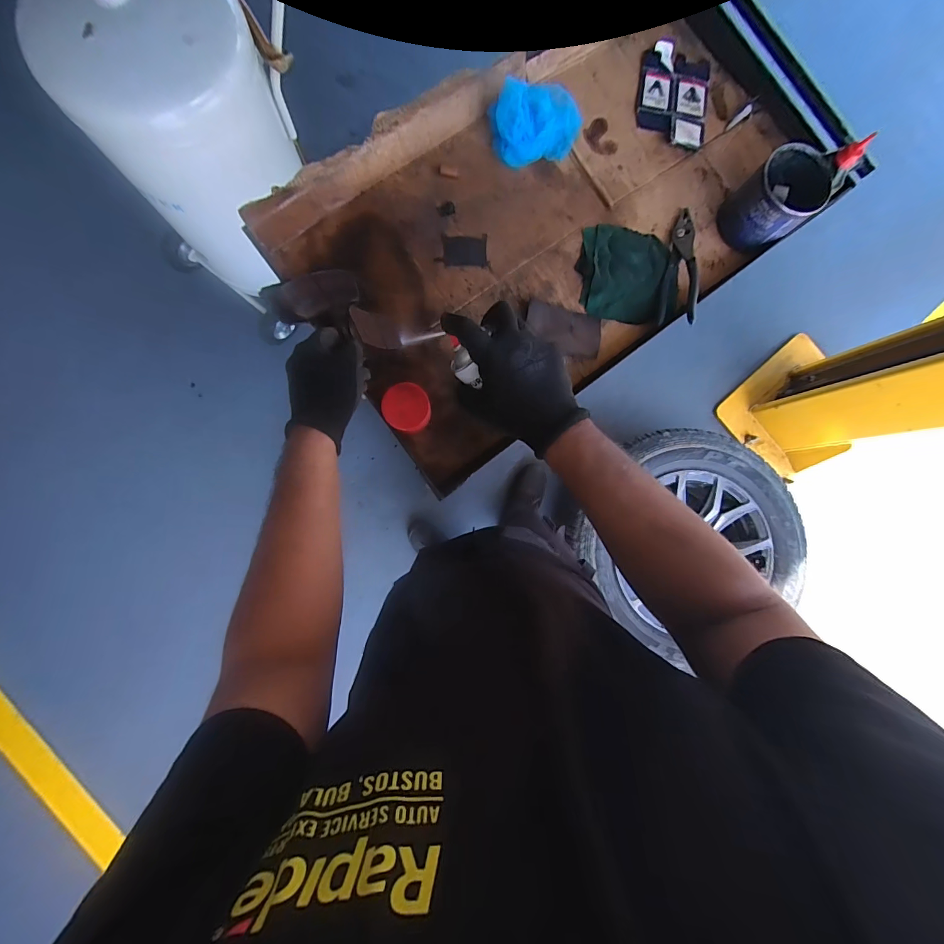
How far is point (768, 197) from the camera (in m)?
0.542
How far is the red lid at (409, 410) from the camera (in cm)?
56.3
